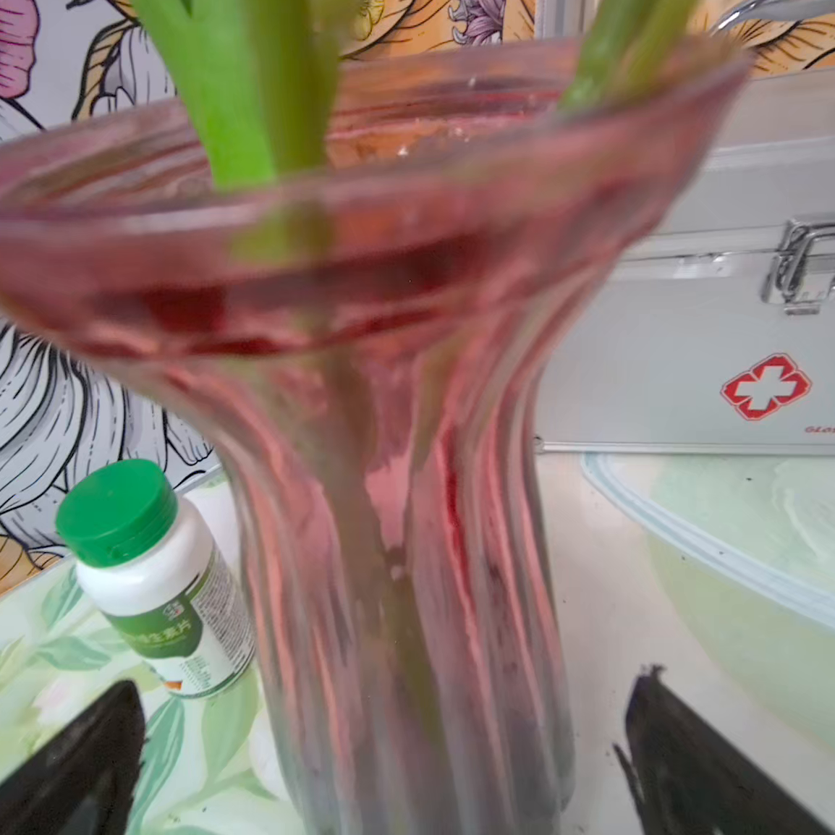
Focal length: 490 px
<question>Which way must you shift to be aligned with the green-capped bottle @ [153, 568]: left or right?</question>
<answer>left</answer>
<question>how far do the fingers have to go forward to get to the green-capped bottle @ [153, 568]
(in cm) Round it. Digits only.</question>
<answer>8</answer>
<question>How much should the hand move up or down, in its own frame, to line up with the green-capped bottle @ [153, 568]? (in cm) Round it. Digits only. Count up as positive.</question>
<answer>-4</answer>
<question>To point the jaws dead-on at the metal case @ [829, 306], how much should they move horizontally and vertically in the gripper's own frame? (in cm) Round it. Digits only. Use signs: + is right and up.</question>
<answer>21, 3</answer>
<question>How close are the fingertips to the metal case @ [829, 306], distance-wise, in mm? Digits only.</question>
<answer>264</answer>
